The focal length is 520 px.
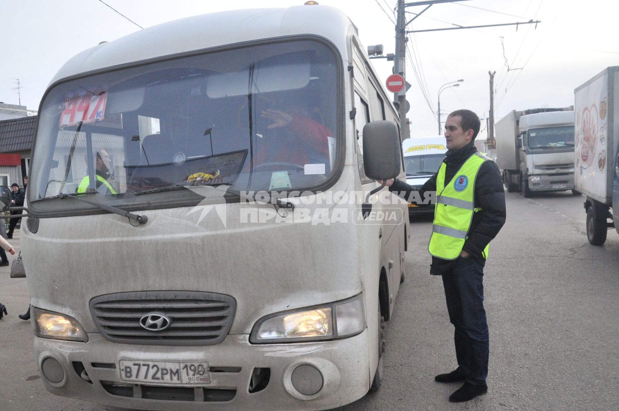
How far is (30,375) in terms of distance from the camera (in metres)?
4.46

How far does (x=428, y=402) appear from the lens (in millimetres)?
3553

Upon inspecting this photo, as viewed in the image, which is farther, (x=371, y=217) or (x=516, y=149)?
(x=516, y=149)

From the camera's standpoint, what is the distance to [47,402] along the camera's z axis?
3.88m

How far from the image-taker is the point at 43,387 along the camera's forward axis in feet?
13.6

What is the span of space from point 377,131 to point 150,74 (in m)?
1.39

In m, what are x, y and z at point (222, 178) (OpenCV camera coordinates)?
(-0.46, -0.14, 2.79)

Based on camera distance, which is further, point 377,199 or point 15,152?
point 15,152

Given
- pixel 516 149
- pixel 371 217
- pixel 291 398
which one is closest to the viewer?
pixel 291 398

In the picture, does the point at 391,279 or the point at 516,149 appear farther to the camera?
the point at 516,149

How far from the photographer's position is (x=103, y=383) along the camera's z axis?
2.94 metres

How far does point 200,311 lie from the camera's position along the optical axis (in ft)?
8.99

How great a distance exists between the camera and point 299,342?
2671mm

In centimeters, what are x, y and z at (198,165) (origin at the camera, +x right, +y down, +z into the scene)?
(-61, -22, 286)

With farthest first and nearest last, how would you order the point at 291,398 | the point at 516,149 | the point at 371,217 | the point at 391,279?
the point at 516,149
the point at 391,279
the point at 371,217
the point at 291,398

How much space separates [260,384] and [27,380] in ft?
8.85

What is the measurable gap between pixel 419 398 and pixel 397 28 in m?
15.7

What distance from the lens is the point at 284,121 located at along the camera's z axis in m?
2.85

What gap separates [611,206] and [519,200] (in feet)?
37.7

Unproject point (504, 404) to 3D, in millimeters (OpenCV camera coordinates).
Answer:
(1296, 1320, 3465)

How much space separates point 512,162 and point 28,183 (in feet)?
71.1

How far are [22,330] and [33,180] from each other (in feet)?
11.4

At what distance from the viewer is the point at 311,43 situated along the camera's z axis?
2941mm
